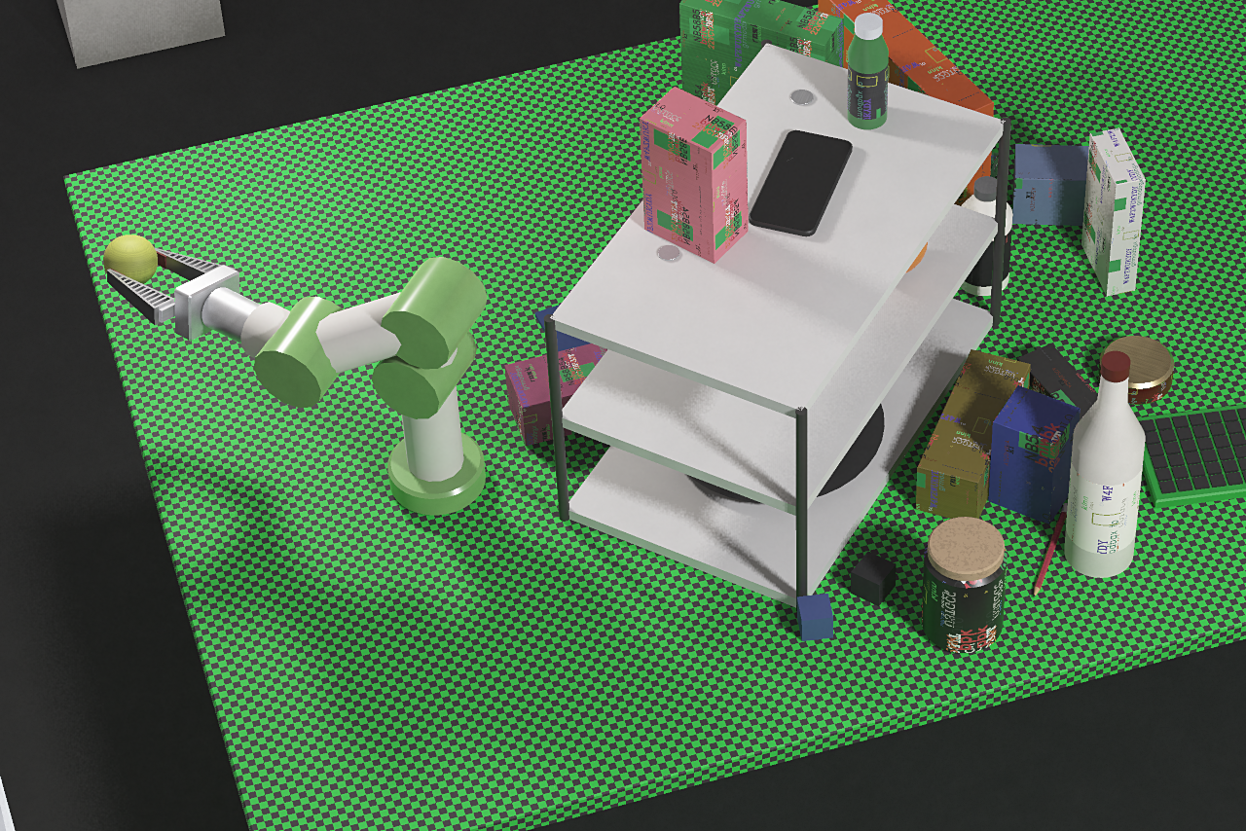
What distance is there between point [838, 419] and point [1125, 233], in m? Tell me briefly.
approx 0.50m
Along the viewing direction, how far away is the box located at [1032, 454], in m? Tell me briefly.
About 3.84m.
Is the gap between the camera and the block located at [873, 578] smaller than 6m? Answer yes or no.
Yes.
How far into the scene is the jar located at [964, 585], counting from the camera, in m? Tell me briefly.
About 3.70m from the camera.
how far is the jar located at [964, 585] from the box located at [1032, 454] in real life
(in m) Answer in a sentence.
My estimate is 0.22m.
